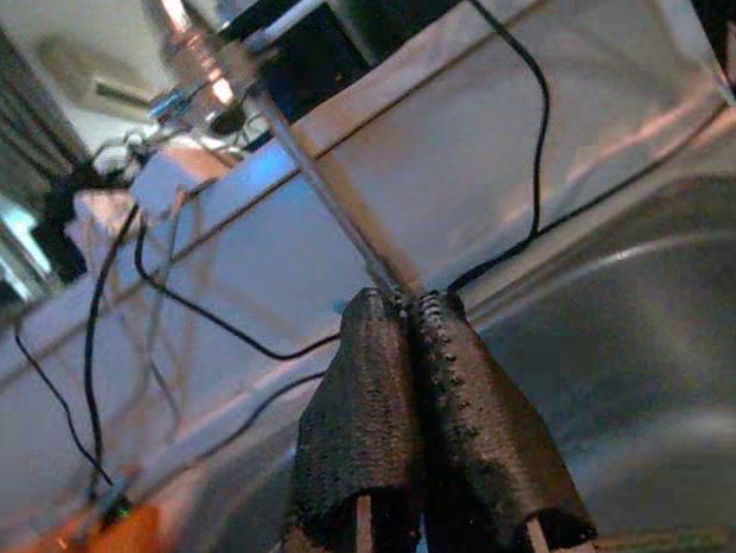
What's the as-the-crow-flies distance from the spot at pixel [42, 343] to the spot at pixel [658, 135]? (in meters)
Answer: Approximately 0.659 m.
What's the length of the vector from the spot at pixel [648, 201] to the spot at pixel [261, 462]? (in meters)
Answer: Approximately 0.422 m.
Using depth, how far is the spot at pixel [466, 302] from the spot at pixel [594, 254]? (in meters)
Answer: Approximately 0.123 m.
